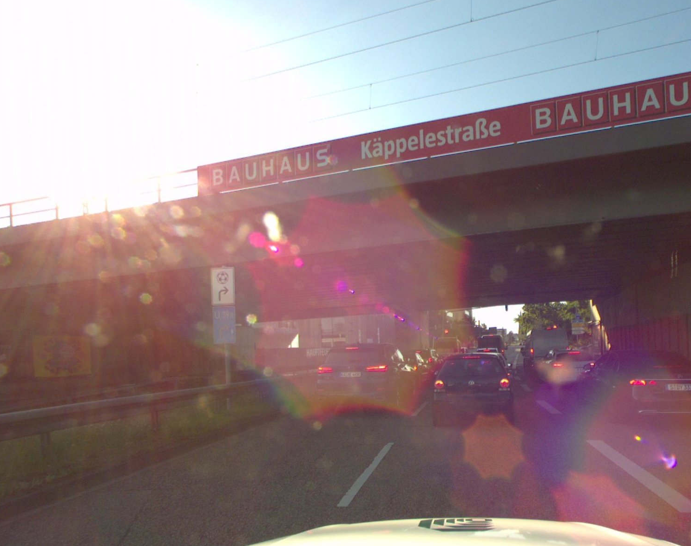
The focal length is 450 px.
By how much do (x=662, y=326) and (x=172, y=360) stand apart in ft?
119

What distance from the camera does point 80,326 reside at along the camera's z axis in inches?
1322

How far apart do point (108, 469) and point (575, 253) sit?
16.5 m

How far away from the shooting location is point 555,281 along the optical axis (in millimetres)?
23819

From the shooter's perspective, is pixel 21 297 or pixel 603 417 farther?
pixel 21 297

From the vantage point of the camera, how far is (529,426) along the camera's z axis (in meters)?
7.74

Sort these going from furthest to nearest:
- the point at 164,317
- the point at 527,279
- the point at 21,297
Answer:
the point at 164,317 > the point at 21,297 > the point at 527,279

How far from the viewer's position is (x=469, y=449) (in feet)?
20.5

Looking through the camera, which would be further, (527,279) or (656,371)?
(527,279)

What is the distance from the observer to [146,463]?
6677mm

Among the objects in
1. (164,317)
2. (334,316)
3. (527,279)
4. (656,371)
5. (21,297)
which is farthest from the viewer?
(334,316)

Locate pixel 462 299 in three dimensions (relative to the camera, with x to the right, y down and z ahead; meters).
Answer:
(8.91, 1.89, 33.10)

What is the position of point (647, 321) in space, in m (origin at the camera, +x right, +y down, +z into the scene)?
(15.60, 2.20, 20.54)

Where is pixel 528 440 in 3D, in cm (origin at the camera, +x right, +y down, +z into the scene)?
(293, 261, 652)

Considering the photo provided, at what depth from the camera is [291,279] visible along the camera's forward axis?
73.1 ft

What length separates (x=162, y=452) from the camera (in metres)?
7.08

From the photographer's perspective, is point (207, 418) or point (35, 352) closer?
point (207, 418)

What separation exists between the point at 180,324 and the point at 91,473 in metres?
37.3

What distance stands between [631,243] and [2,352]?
32.1 m

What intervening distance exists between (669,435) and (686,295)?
12.7 metres

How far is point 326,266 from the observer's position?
19.1 m

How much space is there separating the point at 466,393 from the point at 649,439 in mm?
3236

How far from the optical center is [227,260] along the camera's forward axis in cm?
1889
